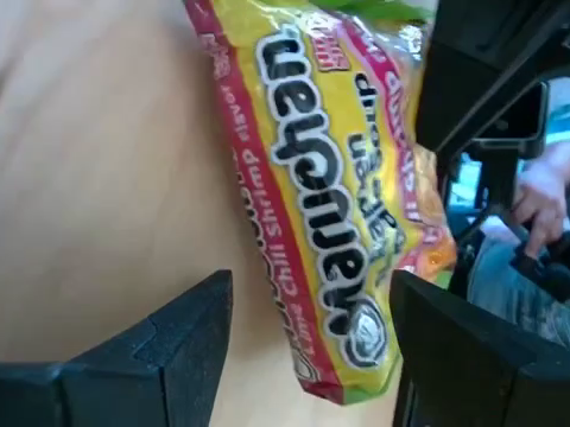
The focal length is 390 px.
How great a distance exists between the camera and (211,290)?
89mm

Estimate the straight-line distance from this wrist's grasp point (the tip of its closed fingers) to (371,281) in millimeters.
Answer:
18

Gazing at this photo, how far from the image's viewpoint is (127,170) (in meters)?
0.097

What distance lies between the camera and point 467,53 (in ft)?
0.404

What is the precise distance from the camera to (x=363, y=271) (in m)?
0.110

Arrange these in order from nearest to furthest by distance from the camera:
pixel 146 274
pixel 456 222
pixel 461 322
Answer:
pixel 461 322 < pixel 146 274 < pixel 456 222

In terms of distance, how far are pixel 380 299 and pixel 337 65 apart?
68 mm

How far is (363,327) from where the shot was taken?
11.2cm

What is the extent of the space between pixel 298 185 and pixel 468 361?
0.187 feet

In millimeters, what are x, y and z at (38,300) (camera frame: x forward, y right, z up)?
(82, -54, -19)

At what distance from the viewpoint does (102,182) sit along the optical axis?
92 mm

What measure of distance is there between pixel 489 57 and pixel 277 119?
0.072 metres

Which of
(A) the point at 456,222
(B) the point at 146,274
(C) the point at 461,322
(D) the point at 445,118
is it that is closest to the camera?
(C) the point at 461,322

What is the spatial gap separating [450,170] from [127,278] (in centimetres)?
23.2

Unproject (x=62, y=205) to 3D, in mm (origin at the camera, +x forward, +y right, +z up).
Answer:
(85, -50, 2)

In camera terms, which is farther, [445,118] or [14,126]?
[445,118]

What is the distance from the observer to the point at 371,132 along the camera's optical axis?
113 mm

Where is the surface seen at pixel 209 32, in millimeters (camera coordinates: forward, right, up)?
(100, -20, 47)

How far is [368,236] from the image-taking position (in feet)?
0.363

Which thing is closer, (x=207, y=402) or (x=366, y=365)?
(x=207, y=402)

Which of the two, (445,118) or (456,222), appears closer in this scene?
(445,118)

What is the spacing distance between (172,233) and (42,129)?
42mm

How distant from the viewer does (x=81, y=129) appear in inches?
3.44

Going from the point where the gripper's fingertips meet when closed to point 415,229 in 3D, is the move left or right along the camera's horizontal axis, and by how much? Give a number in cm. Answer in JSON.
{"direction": "right", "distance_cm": 3.6}

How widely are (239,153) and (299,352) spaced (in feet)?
0.205

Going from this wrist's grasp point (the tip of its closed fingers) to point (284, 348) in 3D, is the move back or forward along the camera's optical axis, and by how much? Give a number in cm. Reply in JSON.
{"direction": "forward", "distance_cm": 4.2}

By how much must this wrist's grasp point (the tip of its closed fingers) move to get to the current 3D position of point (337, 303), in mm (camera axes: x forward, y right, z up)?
(1, 8, -5)
